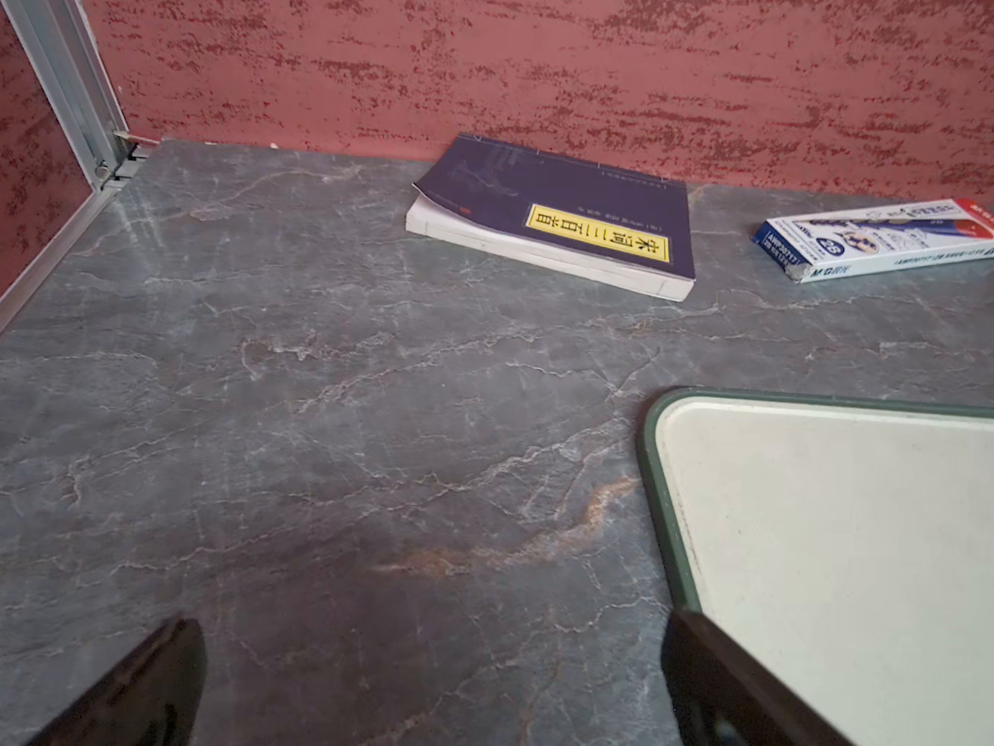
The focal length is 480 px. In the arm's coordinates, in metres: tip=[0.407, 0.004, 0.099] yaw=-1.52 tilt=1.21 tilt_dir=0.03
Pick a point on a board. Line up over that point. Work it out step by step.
Board: pixel (906, 570)
Where the gripper would land: (418, 716)
Offset right in the image: about 0.200 m
Offset up in the image: about 0.048 m
Image right, in the arm's axes = (cos(yaw), sin(yaw)) = (cos(-1.52), sin(-1.52)) = (0.051, -0.999)
Image up, in the arm's axes = (-sin(yaw), cos(yaw)) = (0.999, 0.051)
Move = offset right * image right + offset up * image up = 0.200 * (0.051, -0.999) + 0.048 * (0.999, 0.051) = (0.058, -0.197) m
New position = tip + move = (0.407, 0.004) + (0.058, -0.197) = (0.465, -0.193) m
Distance to move = sqrt(0.058^2 + (-0.197)^2) = 0.205 m
Lined up already (within 0.02 m)? 0.205 >= 0.02, so no
